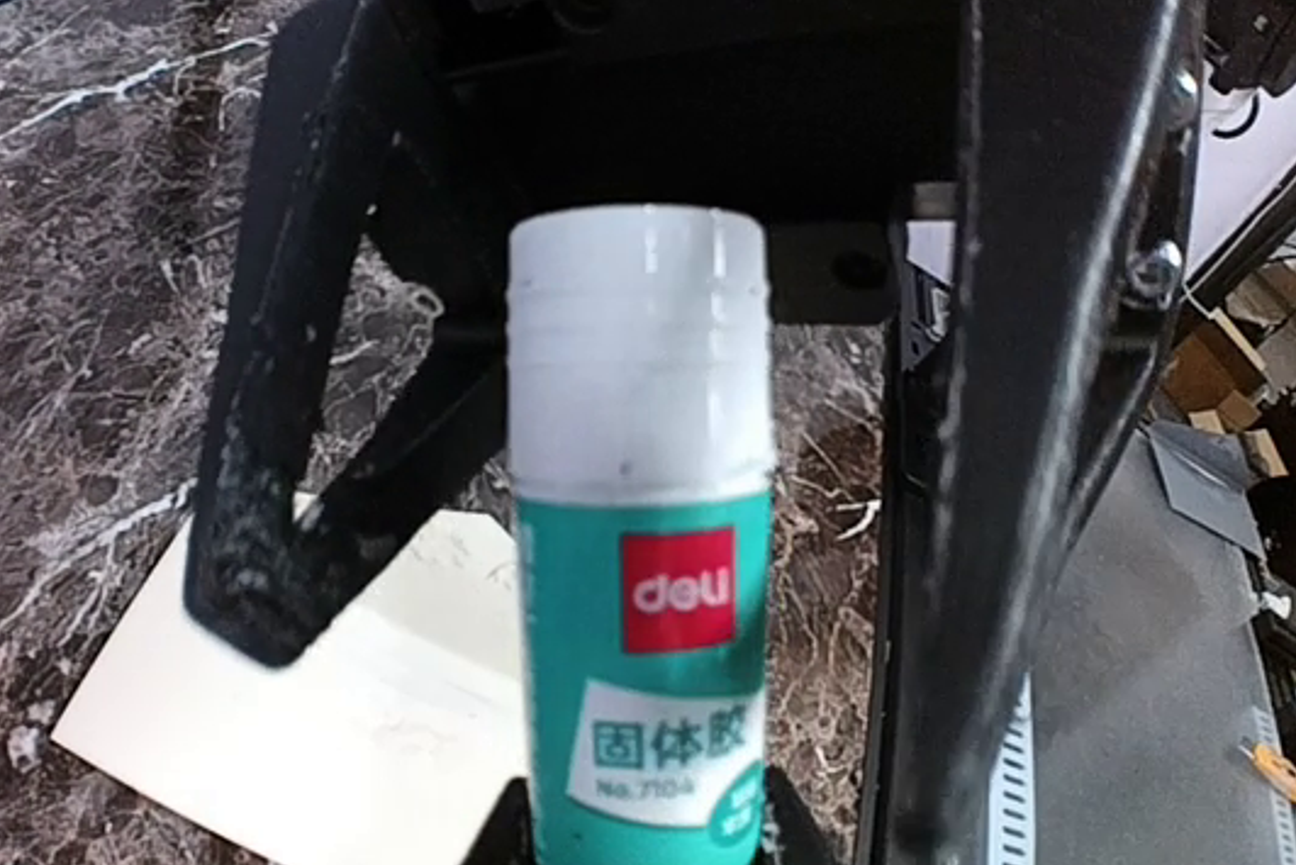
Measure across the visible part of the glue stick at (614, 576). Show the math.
Physical size ~ 2.0 cm
Endpoints: (524, 576), (766, 576)
Size in pixels = 766 - 524 = 242 px
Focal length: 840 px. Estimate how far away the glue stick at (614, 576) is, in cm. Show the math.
Depth = focal length * physical size / size in pixels = 840 * 2.0 / 242 = 6.9 cm
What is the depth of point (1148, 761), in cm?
45.5
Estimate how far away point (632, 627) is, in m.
0.065
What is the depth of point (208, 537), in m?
0.075
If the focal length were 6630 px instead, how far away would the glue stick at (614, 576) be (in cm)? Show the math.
Depth = focal length * physical size / size in pixels = 6630 * 2.0 / 242 = 54.8 cm
